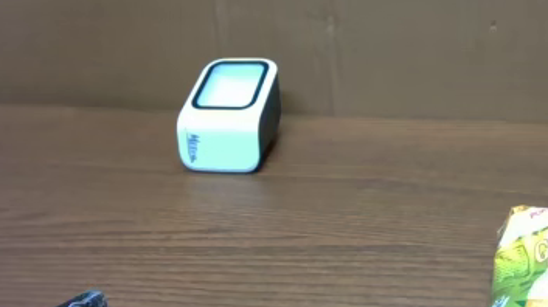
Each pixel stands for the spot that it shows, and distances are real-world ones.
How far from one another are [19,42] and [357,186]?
22.78 inches

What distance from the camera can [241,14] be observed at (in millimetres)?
640

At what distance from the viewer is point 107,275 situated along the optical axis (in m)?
0.419

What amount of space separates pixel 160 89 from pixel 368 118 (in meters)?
0.301

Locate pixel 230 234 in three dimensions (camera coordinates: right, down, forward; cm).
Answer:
(-3.5, 6.9, 44.5)

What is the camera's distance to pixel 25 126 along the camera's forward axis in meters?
0.740

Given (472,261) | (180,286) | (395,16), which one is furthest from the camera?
(395,16)

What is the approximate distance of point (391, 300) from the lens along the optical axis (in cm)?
34.8

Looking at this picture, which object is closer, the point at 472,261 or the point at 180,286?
the point at 472,261

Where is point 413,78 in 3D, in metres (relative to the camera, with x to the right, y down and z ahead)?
(0.171, -0.092, 0.596)

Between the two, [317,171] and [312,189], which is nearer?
[312,189]

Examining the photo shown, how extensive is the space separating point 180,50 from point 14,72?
29.4 centimetres

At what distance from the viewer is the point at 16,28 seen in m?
0.785

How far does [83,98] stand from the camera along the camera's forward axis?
31.46 inches

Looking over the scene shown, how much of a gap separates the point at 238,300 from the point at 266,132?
222 millimetres

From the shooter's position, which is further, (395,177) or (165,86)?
(165,86)

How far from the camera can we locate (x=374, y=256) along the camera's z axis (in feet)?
1.284

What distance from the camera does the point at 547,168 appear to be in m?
0.470

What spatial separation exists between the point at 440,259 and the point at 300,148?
0.241 m

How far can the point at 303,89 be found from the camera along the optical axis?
0.657 m

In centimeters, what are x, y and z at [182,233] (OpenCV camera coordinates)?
(-7.7, 6.9, 45.7)

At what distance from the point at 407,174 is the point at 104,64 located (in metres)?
0.476

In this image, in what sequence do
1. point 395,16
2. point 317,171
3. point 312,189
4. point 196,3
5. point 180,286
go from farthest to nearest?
point 196,3, point 395,16, point 317,171, point 312,189, point 180,286
